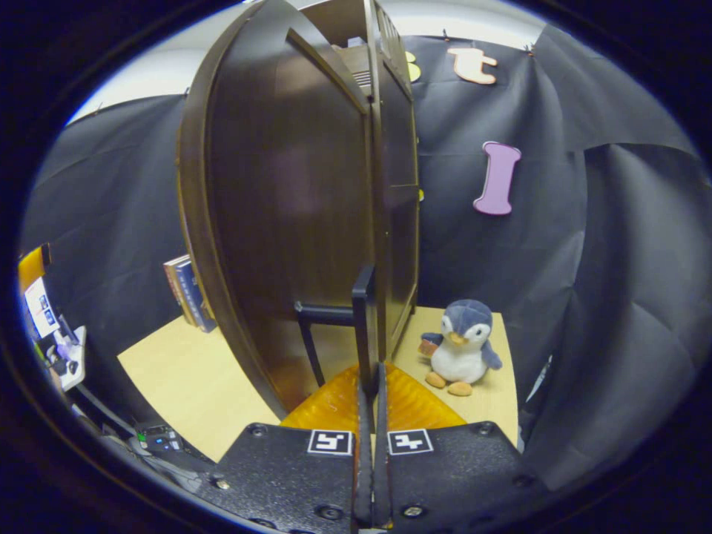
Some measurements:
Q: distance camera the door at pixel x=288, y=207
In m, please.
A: 0.108 m
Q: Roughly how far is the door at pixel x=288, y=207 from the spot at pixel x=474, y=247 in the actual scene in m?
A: 0.455 m
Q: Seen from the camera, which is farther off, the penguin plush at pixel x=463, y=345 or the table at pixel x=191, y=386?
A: The table
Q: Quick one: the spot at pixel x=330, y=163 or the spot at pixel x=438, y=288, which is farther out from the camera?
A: The spot at pixel x=438, y=288
